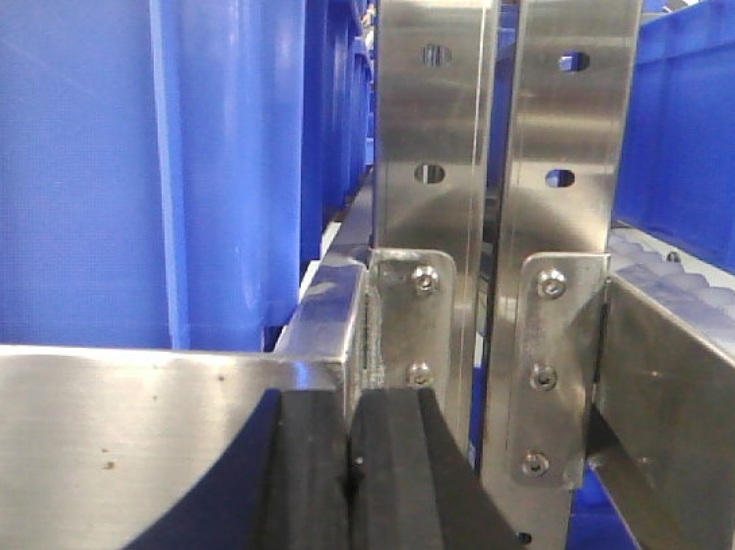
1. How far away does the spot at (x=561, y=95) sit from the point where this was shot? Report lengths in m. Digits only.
0.274
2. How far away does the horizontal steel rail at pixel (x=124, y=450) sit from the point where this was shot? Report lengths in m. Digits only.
0.200
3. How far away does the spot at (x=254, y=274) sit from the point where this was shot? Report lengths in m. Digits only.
0.229
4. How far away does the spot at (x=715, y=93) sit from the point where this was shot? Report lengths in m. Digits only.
0.431
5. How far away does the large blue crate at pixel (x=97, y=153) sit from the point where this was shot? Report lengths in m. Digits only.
0.210
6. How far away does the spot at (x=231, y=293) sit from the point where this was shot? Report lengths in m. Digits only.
0.226
